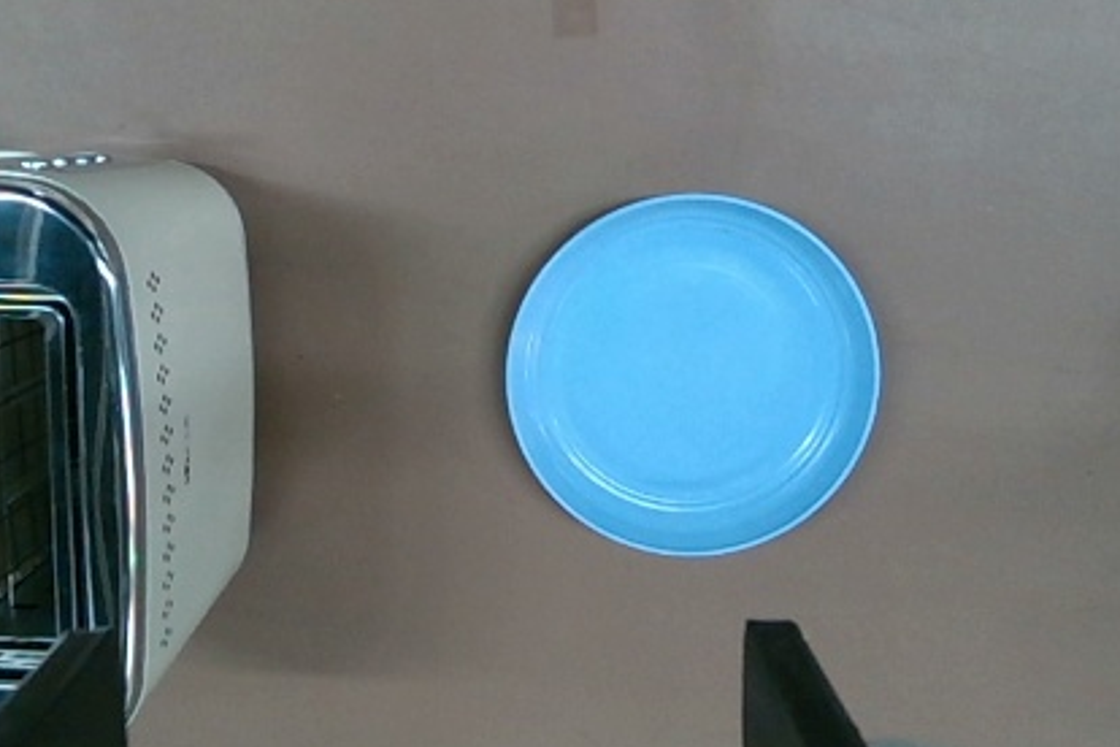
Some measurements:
The real-world width of the blue plate is close to 20 cm.
The blue plate sits 58 cm from the camera.
